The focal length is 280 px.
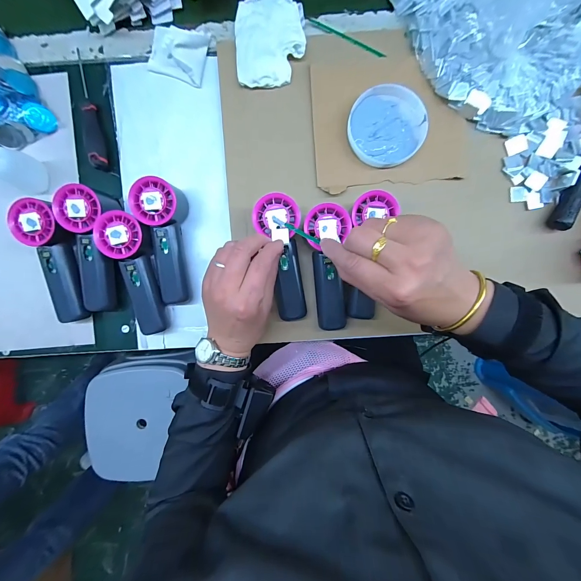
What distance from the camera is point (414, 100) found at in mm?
359

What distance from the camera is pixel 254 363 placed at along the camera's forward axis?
0.473 metres

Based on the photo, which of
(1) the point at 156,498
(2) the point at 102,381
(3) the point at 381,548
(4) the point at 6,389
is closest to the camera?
(3) the point at 381,548

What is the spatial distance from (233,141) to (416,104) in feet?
0.806

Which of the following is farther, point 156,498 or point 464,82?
point 464,82

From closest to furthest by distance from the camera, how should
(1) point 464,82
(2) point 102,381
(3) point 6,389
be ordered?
(1) point 464,82 < (2) point 102,381 < (3) point 6,389

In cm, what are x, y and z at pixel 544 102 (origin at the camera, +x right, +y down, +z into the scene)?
(32.0, -23.7, 34.7)

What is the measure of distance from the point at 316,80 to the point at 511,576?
0.494 m

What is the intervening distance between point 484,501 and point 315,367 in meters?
0.257

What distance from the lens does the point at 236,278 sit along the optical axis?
27.2 centimetres

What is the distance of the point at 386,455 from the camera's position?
21.1 centimetres

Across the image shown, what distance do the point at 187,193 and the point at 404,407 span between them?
36.7 centimetres

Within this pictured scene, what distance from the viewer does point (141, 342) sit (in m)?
0.388

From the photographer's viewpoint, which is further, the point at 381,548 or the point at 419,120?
the point at 419,120

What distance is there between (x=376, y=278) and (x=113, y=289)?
346 millimetres

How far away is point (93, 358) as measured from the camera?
3.434 feet

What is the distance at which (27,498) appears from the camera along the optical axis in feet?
3.567

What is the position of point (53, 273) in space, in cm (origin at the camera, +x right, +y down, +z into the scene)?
(-30.4, -2.2, 35.3)

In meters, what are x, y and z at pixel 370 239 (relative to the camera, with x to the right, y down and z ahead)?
(0.064, -0.041, 0.220)

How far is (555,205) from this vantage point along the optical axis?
369 millimetres

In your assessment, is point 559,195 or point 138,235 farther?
point 559,195

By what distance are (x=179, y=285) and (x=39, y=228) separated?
176mm

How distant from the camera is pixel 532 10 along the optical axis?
11.32 inches
